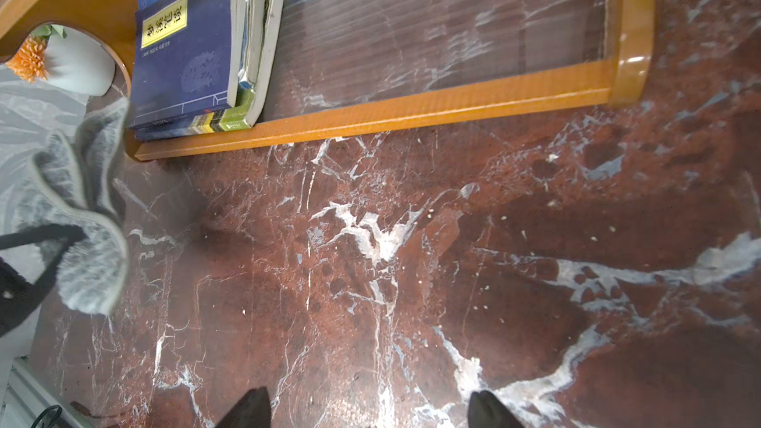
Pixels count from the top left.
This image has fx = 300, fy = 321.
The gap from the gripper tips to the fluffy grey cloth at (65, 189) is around 0.291 metres.
